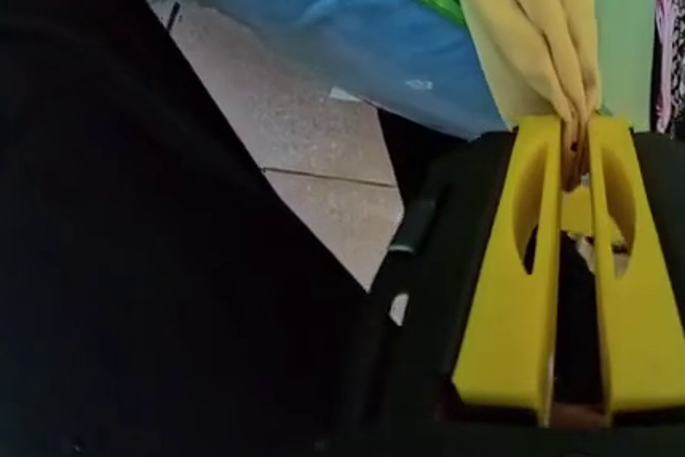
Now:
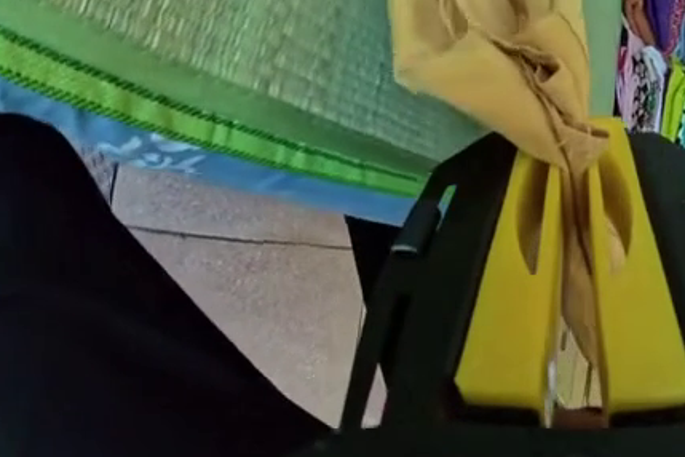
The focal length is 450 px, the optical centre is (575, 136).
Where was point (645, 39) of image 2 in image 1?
out of view
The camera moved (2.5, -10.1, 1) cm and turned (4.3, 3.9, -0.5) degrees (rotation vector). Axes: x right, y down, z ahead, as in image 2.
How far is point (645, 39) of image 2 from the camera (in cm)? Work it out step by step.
Same point in image 1: out of view, so can't triangulate
Depth by eye ~ 136.2 cm
